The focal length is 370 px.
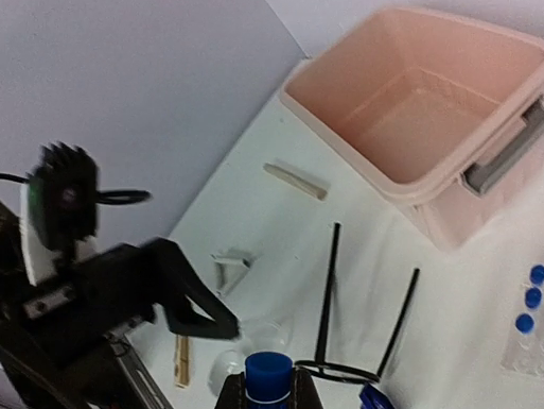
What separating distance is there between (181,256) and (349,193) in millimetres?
311

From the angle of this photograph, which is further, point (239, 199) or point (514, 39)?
point (239, 199)

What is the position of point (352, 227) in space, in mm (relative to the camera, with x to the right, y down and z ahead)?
(102, 29, 453)

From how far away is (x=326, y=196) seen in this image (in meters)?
0.513

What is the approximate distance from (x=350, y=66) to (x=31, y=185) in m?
0.432

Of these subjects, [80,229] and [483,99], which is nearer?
[80,229]

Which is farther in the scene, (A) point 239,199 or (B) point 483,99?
(A) point 239,199

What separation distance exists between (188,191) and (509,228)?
1.917 feet

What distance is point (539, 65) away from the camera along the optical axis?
0.255 meters

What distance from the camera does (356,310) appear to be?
1.249ft

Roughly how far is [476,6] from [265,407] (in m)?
0.611

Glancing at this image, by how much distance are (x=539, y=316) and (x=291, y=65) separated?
29.34 inches

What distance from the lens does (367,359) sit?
1.115 feet

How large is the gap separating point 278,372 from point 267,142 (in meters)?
0.623

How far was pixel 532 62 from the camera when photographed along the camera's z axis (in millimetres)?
262

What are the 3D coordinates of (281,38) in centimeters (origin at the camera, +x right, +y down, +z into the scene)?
(2.3, -38.9, 79.9)

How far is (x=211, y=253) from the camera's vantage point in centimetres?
59.1

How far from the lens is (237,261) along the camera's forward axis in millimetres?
532

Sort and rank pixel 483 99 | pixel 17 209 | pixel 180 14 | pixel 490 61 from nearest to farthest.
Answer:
pixel 490 61 → pixel 483 99 → pixel 17 209 → pixel 180 14

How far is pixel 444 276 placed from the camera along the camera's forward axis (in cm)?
34.1

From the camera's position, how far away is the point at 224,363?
0.420 m

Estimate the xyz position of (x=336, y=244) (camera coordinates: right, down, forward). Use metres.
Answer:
(0.081, 0.050, 0.450)

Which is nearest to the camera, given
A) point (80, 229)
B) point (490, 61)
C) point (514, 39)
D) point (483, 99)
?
point (80, 229)
